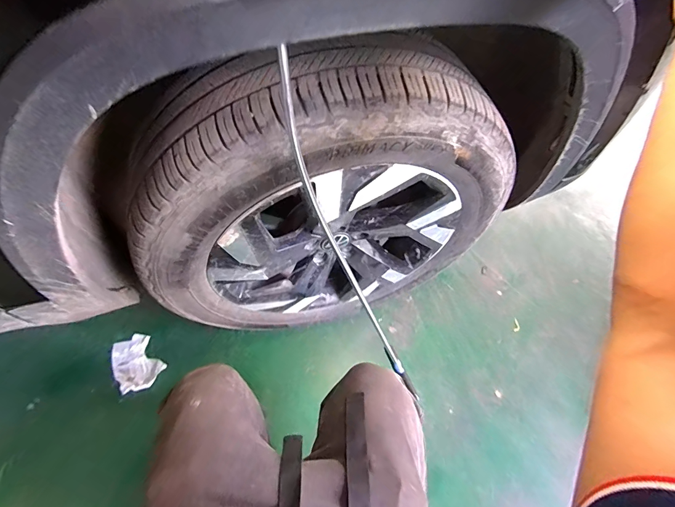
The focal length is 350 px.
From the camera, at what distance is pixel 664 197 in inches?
9.70

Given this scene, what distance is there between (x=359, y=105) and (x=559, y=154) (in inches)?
16.84

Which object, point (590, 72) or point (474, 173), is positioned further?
point (474, 173)

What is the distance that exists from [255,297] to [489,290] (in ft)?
2.37

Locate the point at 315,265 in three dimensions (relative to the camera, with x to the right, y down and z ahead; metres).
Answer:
(-0.049, 0.026, 0.780)

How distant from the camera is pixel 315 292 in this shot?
84.2 centimetres

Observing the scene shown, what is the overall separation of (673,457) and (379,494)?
1.358 ft

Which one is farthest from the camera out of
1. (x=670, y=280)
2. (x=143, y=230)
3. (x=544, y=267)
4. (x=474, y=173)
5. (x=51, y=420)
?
(x=544, y=267)

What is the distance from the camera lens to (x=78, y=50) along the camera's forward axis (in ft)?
0.88

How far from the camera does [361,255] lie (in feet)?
2.67

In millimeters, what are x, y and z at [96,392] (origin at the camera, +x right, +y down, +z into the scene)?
(-635, 366, 934)

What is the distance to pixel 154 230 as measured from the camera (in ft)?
1.67

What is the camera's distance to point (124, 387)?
930 mm

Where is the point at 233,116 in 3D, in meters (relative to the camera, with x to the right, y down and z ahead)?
(-0.126, -0.166, 0.430)

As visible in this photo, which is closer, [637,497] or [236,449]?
[637,497]

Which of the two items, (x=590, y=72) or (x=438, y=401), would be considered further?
(x=438, y=401)

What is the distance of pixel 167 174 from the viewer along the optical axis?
0.45m

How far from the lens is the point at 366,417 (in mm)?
578

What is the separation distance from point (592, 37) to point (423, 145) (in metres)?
0.22

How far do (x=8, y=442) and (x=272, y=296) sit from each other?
77.2 cm

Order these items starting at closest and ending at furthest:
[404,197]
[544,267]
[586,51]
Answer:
[586,51]
[404,197]
[544,267]

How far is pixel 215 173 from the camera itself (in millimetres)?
444
